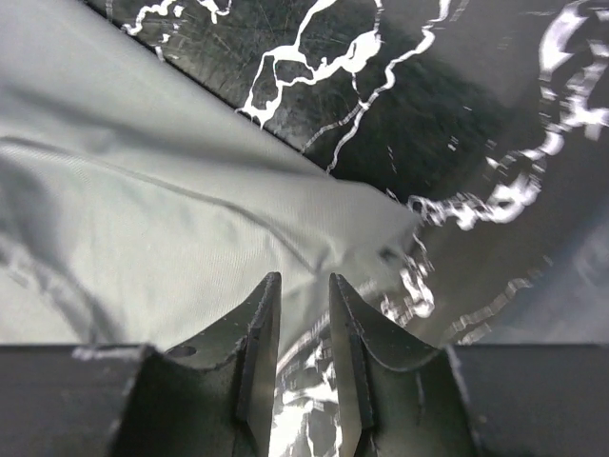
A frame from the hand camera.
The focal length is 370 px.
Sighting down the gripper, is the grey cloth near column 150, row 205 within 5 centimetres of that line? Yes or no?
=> no
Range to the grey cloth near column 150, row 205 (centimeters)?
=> 21.0
